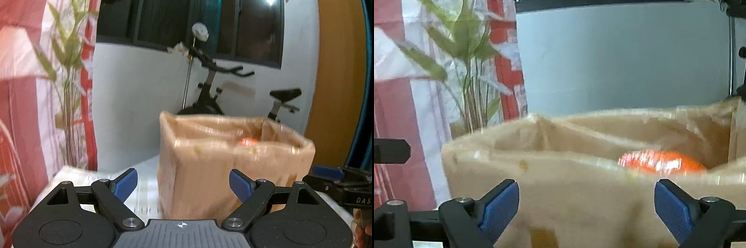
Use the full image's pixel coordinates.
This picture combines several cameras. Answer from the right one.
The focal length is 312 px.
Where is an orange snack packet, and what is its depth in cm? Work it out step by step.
Position in the image: (665, 162)
Edges: (619, 158), (704, 167)
Size in the image = sqrt((704 - 619)^2 + (167 - 158)^2) = 85 px
Physical size ≈ 9.3 cm
Distance from the camera = focal length * physical size / size in the image = 312 * 9.3 / 85 = 34.1 cm
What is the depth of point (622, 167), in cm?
20.7
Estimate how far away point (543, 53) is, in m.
1.236
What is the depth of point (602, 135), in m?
0.418
